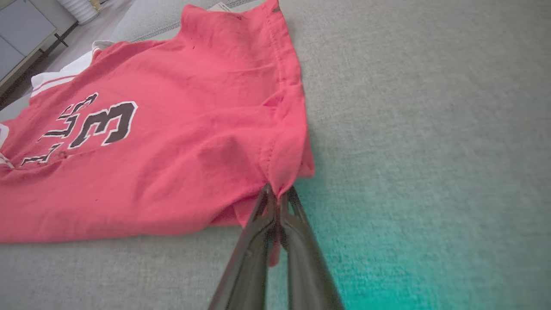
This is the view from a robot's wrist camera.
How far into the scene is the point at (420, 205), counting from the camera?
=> 9.8cm
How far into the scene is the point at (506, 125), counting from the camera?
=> 10.4cm
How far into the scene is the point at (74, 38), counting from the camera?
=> 221.4cm
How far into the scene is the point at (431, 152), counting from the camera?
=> 10.8cm
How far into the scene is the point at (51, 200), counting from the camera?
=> 15.2cm
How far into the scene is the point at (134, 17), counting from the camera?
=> 50.5cm
